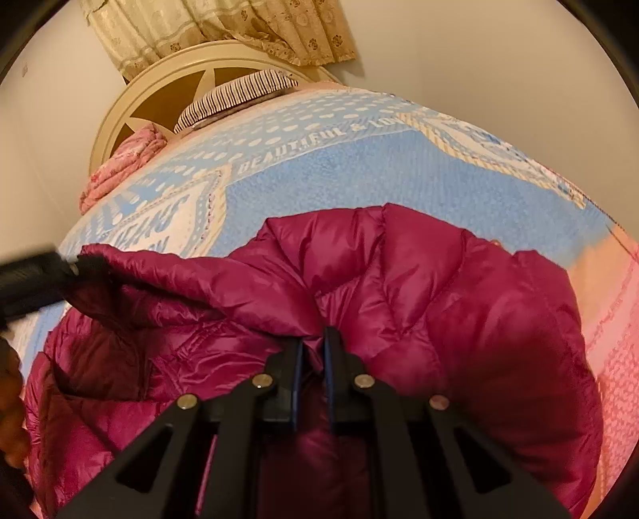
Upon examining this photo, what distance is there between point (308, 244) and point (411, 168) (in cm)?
15.3

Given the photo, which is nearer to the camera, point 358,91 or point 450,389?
point 450,389

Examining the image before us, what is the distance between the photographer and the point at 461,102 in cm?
96.8

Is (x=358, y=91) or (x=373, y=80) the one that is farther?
(x=373, y=80)

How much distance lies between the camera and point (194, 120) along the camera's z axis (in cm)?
92.8

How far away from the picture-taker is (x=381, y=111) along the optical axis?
1.250 feet

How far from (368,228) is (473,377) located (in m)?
0.09

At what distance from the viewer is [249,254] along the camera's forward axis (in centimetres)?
14.0

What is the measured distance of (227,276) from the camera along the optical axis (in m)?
0.12

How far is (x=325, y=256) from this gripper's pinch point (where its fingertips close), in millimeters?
46

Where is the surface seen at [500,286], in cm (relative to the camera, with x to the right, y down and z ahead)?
(7.2, 0.5, 7.3)

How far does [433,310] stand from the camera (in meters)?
0.10

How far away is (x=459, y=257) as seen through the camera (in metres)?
0.10

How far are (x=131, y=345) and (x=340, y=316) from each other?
0.472 feet

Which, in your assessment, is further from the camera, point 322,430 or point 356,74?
point 356,74

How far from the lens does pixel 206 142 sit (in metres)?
0.59

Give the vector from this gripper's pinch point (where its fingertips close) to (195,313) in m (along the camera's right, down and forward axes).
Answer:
(-0.072, -0.011, 0.005)

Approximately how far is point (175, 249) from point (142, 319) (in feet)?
0.38

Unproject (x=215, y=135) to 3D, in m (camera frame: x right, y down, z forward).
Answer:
(-0.308, -0.436, 0.643)

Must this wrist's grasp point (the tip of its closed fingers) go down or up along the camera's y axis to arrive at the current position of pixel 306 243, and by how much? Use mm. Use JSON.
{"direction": "up", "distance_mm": 53}

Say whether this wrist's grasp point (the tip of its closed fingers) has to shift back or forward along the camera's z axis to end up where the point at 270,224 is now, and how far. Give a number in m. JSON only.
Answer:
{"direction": "forward", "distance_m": 0.026}

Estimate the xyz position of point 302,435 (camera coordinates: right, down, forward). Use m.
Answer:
(-0.004, 0.066, 0.083)

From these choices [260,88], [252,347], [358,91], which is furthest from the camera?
[260,88]

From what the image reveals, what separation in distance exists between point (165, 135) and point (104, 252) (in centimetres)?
155.4

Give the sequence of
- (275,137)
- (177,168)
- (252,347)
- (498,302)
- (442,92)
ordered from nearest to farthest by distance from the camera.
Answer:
(498,302)
(252,347)
(275,137)
(177,168)
(442,92)

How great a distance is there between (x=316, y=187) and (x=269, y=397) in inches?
7.97

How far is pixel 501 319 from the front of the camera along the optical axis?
64 millimetres
